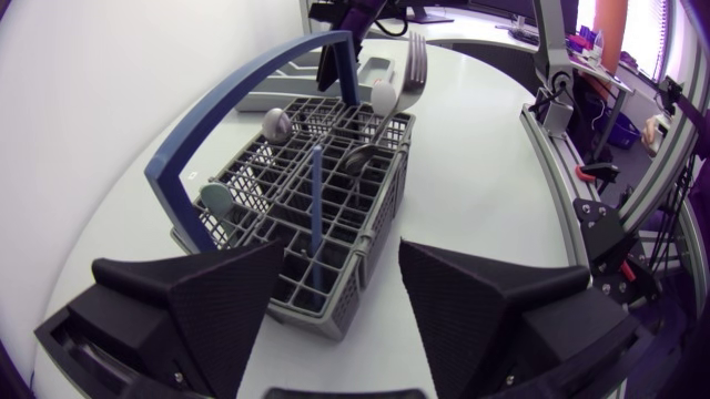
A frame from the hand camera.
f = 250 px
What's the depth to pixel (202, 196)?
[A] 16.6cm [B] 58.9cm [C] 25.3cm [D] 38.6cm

A

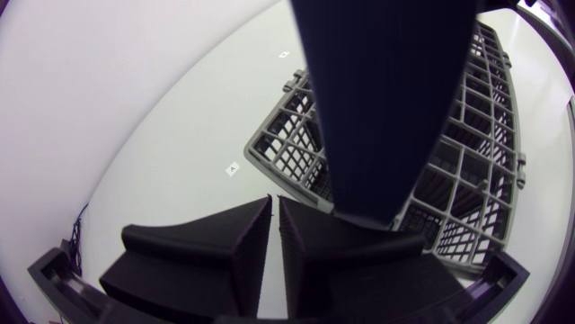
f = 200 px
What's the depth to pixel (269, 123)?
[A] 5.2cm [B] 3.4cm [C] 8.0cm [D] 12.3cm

D

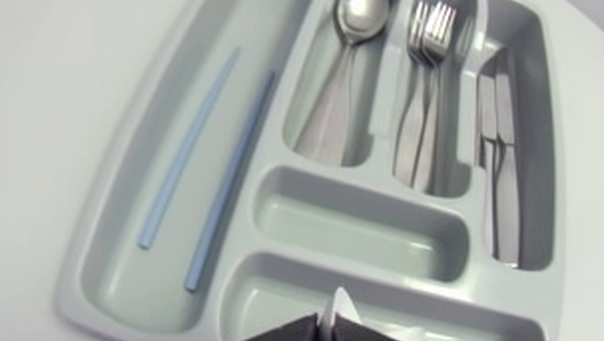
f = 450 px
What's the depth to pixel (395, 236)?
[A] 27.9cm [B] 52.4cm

A

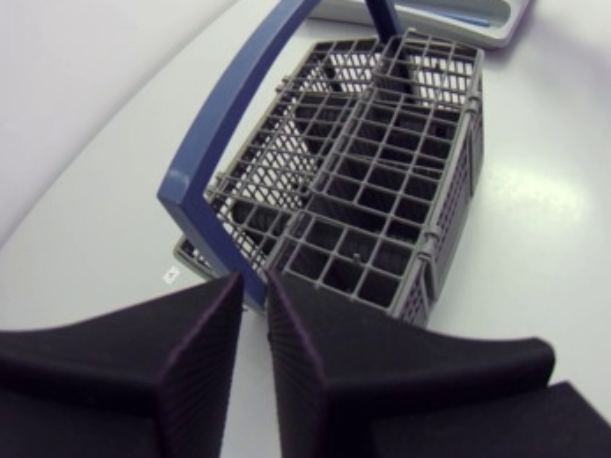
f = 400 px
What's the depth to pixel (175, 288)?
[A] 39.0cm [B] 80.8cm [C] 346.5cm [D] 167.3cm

A

